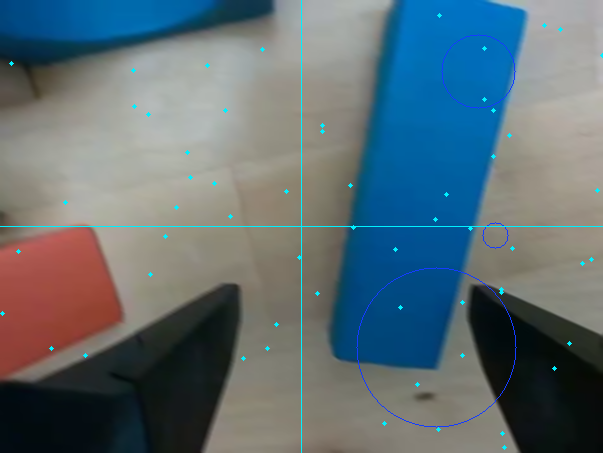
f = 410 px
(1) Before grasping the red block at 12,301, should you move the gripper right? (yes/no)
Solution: no
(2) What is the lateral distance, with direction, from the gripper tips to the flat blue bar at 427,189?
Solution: About 16 millimeters to the right, I think.
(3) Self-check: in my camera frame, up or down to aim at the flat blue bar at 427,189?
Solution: It has to go up to point at the flat blue bar at 427,189.
